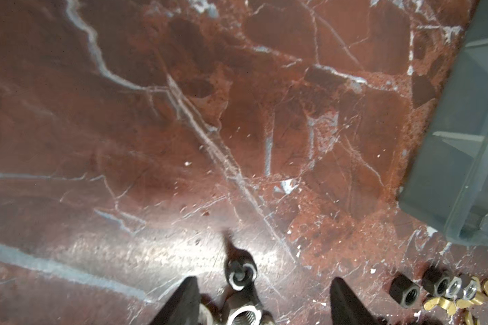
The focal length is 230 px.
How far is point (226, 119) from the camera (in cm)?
12.8
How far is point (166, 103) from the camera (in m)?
0.116
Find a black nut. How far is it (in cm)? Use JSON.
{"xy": [403, 290], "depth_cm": 21.1}
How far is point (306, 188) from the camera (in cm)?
15.9
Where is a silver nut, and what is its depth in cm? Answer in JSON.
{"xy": [240, 312], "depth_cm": 15.2}
